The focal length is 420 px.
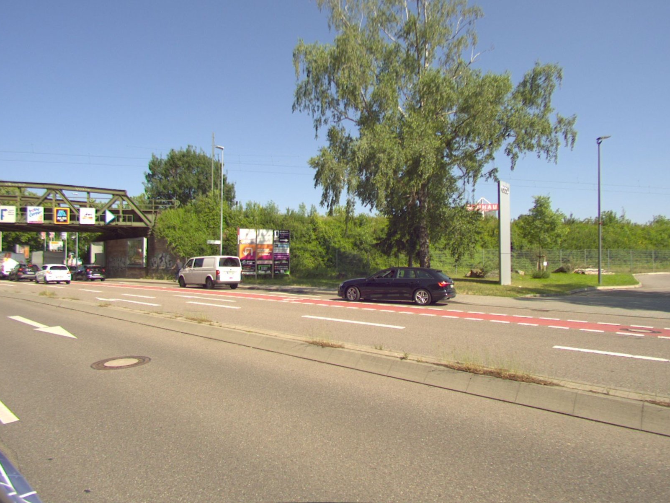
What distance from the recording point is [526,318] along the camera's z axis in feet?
39.3

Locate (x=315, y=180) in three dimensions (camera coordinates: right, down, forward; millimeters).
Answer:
(-1063, -3620, 21936)

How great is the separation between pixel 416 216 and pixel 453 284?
12141mm

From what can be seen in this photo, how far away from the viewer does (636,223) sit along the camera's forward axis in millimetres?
53107

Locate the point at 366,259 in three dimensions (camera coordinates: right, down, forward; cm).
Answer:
(294, 73, 3906)

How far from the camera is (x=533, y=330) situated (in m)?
9.39

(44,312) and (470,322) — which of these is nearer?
(470,322)

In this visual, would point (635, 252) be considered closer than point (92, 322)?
No

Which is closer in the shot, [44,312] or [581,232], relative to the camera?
[44,312]

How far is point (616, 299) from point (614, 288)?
7.03m

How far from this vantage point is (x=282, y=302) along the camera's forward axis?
654 inches

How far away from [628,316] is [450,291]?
5418 mm

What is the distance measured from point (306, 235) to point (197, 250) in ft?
33.3

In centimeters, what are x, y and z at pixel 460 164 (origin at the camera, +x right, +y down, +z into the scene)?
(707, -477, 2375)

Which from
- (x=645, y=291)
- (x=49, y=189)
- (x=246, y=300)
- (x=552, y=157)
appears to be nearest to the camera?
(x=246, y=300)

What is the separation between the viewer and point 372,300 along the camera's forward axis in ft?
53.5

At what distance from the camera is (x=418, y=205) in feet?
85.8

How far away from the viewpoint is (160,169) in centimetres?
5817

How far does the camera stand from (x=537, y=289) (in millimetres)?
22947

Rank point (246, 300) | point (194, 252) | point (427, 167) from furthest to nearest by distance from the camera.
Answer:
point (194, 252) → point (427, 167) → point (246, 300)

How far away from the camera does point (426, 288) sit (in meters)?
15.3

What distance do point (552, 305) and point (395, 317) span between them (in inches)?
303

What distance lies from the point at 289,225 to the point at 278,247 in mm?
7879
